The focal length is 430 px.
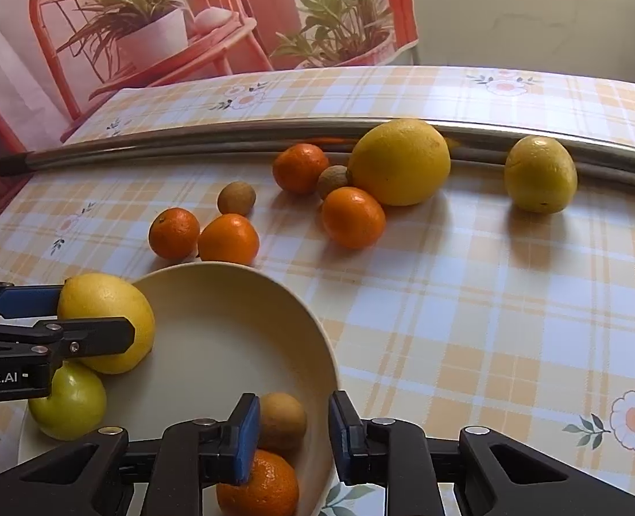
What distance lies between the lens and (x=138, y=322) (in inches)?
8.63

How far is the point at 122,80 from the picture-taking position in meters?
0.716

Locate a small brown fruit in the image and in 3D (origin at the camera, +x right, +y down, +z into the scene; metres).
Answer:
(281, 420), at (-0.015, 0.071, 0.177)

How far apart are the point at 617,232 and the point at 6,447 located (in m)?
0.441

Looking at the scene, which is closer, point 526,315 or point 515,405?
point 515,405

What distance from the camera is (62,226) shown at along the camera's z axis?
38.9cm

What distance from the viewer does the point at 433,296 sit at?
9.01 inches

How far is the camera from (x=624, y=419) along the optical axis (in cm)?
15.4

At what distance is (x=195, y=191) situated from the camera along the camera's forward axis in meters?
0.355

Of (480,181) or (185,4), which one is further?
(185,4)

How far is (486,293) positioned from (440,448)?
0.152 m

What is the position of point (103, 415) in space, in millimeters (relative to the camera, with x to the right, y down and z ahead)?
(-126, 91, 217)

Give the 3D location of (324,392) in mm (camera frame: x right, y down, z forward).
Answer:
(3, 61, 189)

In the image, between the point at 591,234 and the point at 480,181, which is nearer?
the point at 591,234

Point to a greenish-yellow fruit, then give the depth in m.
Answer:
(69, 403), 0.196 m

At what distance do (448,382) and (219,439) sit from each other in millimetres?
133

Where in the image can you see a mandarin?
(258, 484)

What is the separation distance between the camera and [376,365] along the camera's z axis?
21.1cm

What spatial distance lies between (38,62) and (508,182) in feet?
2.498

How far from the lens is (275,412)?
0.586 feet
